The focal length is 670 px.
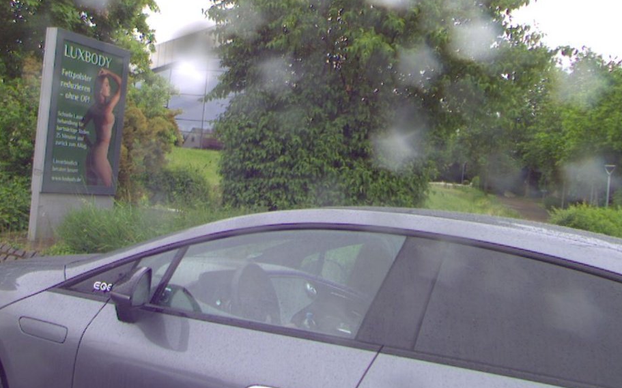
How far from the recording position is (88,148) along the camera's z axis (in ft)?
27.5

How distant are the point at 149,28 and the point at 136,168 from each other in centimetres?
1496

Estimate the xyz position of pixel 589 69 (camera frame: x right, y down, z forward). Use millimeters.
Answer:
(24557, -10819, 63940)

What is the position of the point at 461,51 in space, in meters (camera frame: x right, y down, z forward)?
(1.63, -1.52, 7.69)

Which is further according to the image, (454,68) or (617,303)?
(454,68)

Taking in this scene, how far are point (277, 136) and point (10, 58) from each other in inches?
244

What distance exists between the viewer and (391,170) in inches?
307

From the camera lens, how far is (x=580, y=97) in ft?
173

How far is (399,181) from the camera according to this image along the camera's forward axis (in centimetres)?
781

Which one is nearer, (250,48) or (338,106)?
(250,48)

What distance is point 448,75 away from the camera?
7.69 m

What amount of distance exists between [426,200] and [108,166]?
4.13 meters

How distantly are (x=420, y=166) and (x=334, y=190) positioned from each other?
1.33 metres

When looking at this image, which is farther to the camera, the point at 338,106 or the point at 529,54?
the point at 338,106

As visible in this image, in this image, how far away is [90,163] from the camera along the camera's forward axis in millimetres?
8469

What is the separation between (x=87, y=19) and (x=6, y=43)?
1946 mm

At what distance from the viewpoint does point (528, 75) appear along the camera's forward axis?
7.91 m

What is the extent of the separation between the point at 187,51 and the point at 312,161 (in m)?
54.2

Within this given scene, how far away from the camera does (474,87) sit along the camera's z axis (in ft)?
23.9

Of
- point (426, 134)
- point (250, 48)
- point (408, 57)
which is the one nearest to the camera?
point (408, 57)

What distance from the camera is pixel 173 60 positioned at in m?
59.2

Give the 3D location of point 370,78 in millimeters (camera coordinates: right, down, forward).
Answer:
(614, -1197, 7344)

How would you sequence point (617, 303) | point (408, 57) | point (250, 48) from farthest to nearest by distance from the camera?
1. point (250, 48)
2. point (408, 57)
3. point (617, 303)
